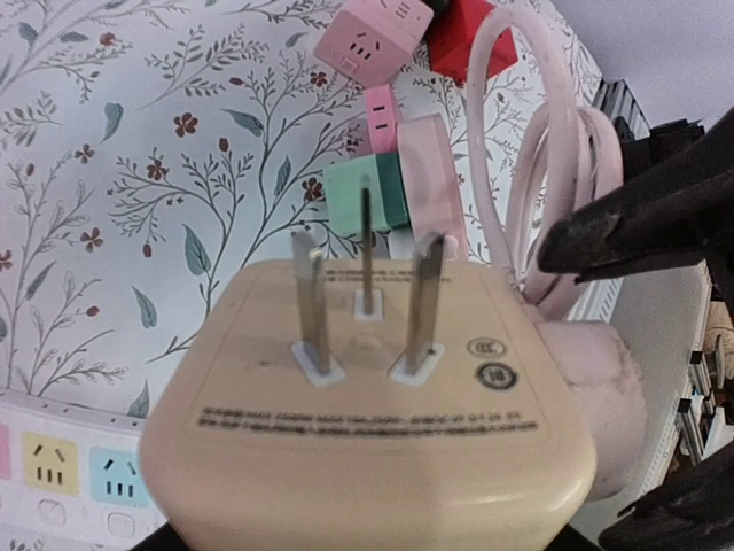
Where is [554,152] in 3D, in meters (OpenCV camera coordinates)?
(0.042, -0.026, 0.077)

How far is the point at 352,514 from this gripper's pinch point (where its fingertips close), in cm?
6.6

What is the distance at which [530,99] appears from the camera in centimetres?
38.2

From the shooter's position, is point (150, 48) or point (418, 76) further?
point (418, 76)

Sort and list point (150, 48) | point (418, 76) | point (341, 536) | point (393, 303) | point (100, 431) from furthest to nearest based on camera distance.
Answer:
point (418, 76), point (150, 48), point (100, 431), point (393, 303), point (341, 536)

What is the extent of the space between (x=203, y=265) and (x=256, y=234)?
0.039 meters

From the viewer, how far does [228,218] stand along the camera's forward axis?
0.232 metres

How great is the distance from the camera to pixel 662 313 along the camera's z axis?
20.04 inches

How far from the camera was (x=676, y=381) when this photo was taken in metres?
0.542

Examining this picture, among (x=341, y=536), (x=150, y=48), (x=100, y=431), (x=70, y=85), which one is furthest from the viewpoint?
(x=150, y=48)

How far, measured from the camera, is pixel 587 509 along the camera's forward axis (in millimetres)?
396

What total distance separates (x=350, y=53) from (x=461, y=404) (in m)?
0.271

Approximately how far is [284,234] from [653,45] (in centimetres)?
65.6

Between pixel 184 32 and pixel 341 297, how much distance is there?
0.868 ft

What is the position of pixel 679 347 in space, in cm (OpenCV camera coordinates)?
(58.3, 14.1, 55.1)

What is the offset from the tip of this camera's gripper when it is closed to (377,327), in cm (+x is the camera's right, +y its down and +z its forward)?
(0.2, -4.4, -3.5)

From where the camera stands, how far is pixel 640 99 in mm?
544

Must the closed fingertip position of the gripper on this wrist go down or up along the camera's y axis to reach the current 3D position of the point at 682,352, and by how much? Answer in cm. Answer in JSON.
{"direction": "down", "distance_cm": 10.4}

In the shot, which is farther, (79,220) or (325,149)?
(325,149)

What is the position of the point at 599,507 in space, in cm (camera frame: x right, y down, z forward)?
(33.0, 33.1, 40.9)

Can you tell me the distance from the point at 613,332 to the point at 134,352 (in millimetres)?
230

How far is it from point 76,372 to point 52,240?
7.9cm

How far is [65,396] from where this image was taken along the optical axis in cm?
17.7

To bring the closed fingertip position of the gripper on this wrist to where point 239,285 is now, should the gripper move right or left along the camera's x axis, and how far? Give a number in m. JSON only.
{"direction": "left", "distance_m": 0.023}

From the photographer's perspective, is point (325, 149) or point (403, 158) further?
point (325, 149)

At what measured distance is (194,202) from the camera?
0.732 ft

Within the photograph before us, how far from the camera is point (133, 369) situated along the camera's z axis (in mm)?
199
